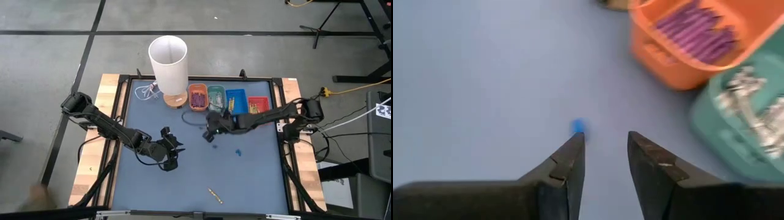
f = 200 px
What lateral offset separates the trays seen at (741, 131) from the gripper's fingertips, in centimetres? -> Measured left/right from the fingertips, the trays seen at (741, 131) sits 9.4 centimeters to the right.
Along the gripper's pointing direction, how far is the fingertip plane from the trays seen at (741, 131), in centimetres? -> The along-axis distance from the fingertips to the trays seen at (741, 131) works out to 2.4 centimeters.
